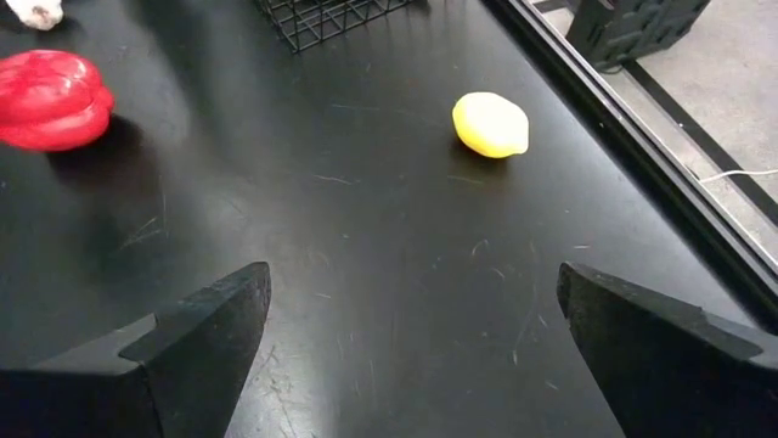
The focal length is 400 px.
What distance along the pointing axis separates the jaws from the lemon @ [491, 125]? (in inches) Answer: 9.4 in
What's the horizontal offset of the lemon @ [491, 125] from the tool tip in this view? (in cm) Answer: right 7.4 cm
